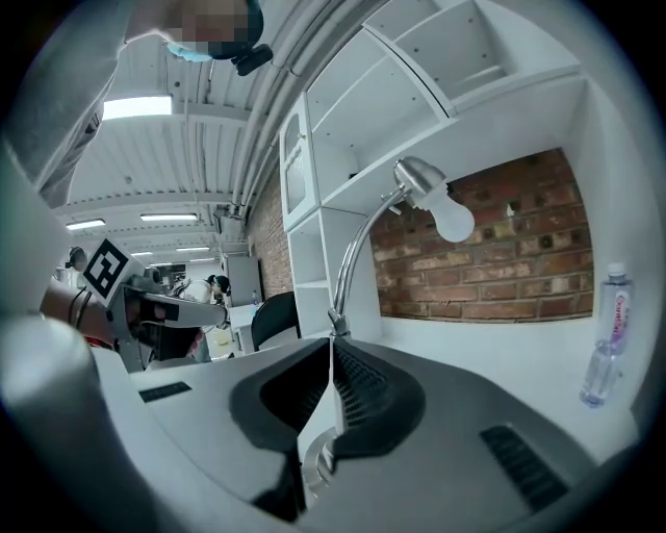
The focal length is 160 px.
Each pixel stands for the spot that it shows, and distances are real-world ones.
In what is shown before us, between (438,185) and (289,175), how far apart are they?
67.2 centimetres

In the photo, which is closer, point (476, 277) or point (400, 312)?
point (476, 277)

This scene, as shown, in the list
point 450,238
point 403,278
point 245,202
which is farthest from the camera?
point 245,202

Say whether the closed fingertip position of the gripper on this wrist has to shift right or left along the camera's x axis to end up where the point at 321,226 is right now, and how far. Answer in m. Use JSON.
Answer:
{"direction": "left", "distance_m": 0.033}

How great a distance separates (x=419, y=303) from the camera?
543mm

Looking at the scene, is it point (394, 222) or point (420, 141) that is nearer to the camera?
point (420, 141)

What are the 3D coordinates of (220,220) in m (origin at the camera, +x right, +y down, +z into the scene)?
(-2.567, -1.012, 3.038)

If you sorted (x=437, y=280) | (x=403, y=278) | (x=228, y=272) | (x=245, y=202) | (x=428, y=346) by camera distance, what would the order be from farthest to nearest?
(x=245, y=202) → (x=228, y=272) → (x=403, y=278) → (x=437, y=280) → (x=428, y=346)

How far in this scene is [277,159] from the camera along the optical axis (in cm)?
168.3

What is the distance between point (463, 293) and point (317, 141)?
750 millimetres

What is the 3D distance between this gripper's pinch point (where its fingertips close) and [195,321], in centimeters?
15.9

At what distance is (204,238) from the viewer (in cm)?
364.9

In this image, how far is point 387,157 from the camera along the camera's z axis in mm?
282

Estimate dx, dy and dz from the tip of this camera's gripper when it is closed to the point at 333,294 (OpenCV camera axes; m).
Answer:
(0.006, 0.035, 0.364)

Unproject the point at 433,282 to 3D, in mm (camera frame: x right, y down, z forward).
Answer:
(351, 62, 499)

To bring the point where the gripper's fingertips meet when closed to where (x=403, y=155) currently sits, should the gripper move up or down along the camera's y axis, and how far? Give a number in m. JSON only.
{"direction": "up", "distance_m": 0.277}

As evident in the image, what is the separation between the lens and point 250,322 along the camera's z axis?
1057 mm

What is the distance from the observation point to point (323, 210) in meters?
0.488

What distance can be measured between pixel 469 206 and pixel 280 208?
1.641m

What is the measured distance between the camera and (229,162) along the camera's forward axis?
186.4cm

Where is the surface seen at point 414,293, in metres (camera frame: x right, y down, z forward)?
(0.309, 0.108, 0.559)

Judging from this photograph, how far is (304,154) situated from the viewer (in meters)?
0.512

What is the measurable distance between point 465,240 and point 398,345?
41.2 centimetres

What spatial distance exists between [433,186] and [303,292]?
0.632 m

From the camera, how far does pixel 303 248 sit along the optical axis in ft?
2.366

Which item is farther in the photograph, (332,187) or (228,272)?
(228,272)

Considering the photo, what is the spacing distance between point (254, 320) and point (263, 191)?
2217mm
